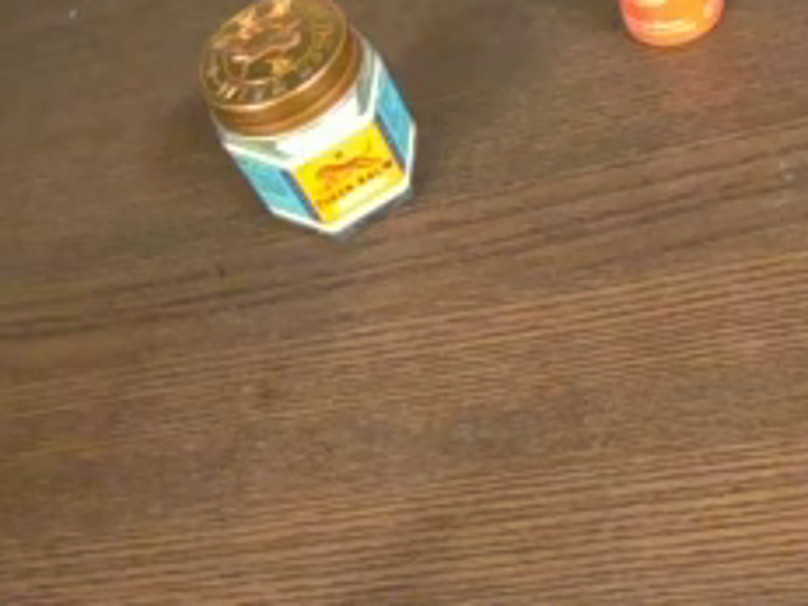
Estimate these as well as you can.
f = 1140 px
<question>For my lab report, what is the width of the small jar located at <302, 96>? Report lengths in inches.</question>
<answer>Approx. 1.7 inches.</answer>
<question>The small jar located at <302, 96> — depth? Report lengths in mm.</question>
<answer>Approx. 262 millimeters.</answer>
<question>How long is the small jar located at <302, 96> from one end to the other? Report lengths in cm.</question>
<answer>Approx. 5.9 centimeters.</answer>
